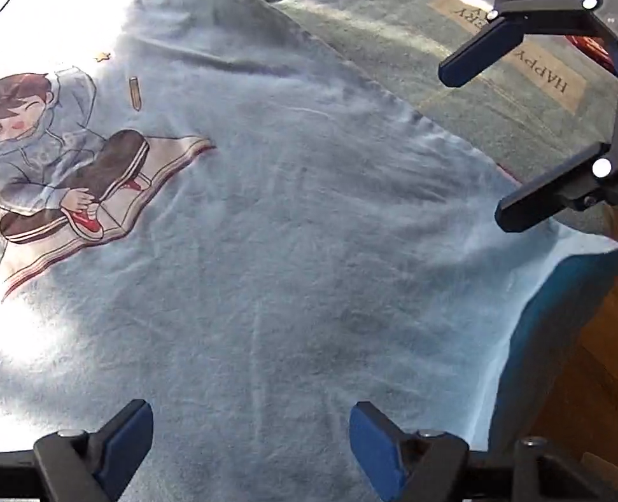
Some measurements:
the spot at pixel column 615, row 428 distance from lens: 76 cm
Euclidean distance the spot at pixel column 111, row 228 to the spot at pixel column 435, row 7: 35 cm
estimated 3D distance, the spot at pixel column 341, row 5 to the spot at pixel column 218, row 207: 24 cm
